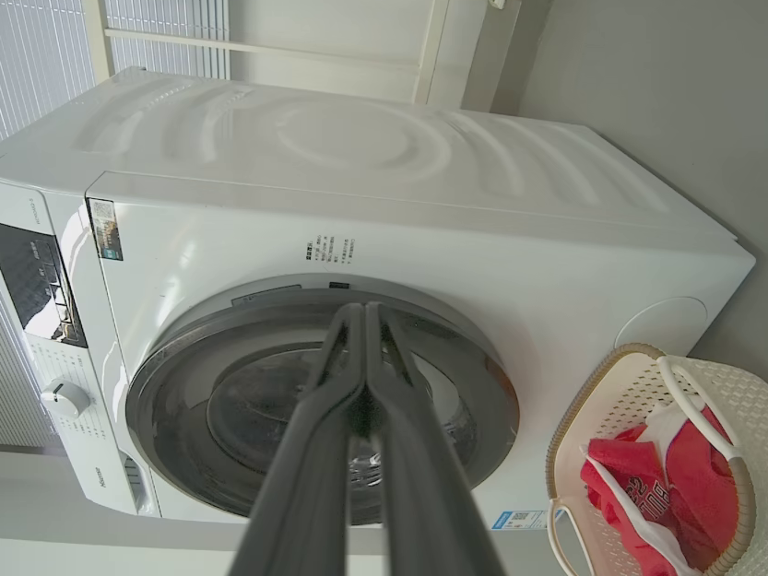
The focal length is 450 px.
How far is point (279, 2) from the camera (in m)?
1.23
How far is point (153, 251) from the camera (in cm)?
45.7
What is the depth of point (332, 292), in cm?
45.1
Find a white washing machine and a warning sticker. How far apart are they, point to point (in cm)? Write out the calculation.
White washing machine: pixel (201, 208), depth ≈ 43.2 cm
Warning sticker: pixel (333, 247), depth ≈ 45.3 cm
Difference across the image ≈ 13.0 cm
Depth difference = 45.3 - 43.2 = 2.1 cm
Straight-line distance = √(difference across the image² + depth difference²) = √(13.0² + 2.1²) = 13.2 cm
